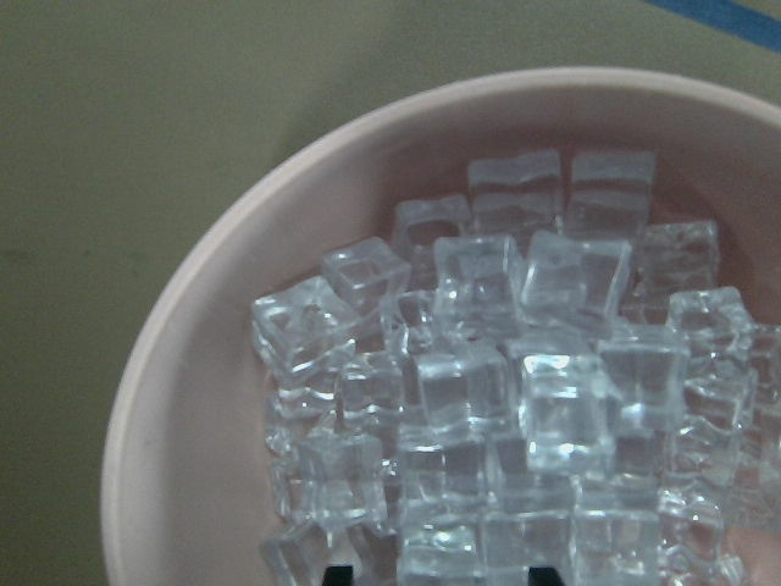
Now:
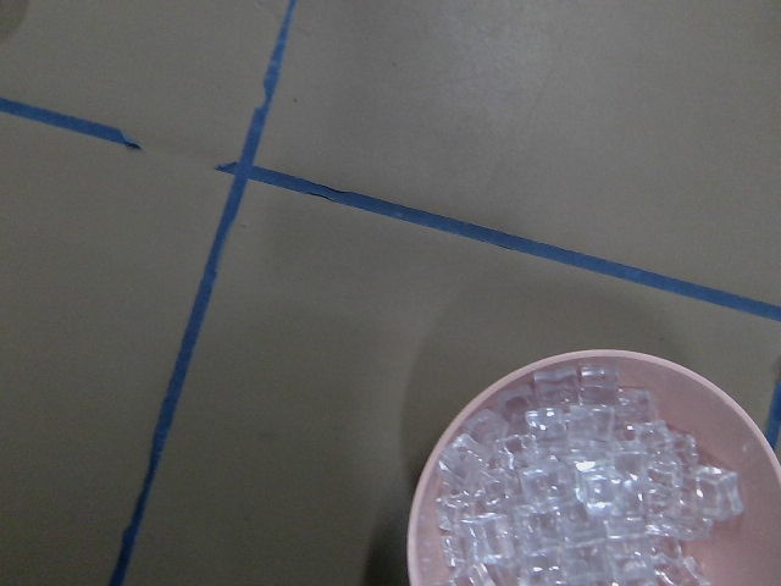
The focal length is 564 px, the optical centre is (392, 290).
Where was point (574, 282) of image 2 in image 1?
[597, 23]
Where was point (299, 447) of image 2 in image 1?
[72, 285]
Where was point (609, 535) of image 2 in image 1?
[580, 506]
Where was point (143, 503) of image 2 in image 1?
out of view
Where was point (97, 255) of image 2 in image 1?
out of view
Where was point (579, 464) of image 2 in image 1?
[531, 359]
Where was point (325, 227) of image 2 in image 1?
out of view
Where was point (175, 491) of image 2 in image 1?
out of view
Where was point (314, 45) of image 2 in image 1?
out of view
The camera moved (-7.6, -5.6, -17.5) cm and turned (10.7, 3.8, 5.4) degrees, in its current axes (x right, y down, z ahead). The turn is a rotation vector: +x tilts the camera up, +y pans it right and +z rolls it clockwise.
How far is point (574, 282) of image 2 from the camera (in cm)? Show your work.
Same point in image 1: (597, 23)
Lens distortion: small
Without the rotation = (597, 23) rotated by (-10.7, -3.8, -5.4) degrees = (524, 132)
Parallax in y = 132 - 282 = -150 px
Pixels from centre = 132 - 290 = -158 px
Depth = (focal length · move down - pixels from centre · move ahead) / parallax = (564 · (-5.6) - (-158) · (-17.5)) / (-150) = (-3158.4 - 2765) / (-150) = -5923.4 / (-150) = 39.5 cm
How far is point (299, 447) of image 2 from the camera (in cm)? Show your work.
Same point in image 1: (72, 285)
Lens distortion: small
Without the rotation = (72, 285) rotated by (-10.7, -3.8, -5.4) degrees = (19, 428)
Parallax in x = 19 - 299 = -280 px
Pixels from centre = 19 - 392 = -373 px
Depth = (focal length · move right - pixels from centre · move ahead) / parallax = (564 · (-7.6) - (-373) · (-17.5)) / (-280) = (-4286.4 - 6527.5) / (-280) = -10813.9 / (-280) = 38.6 cm
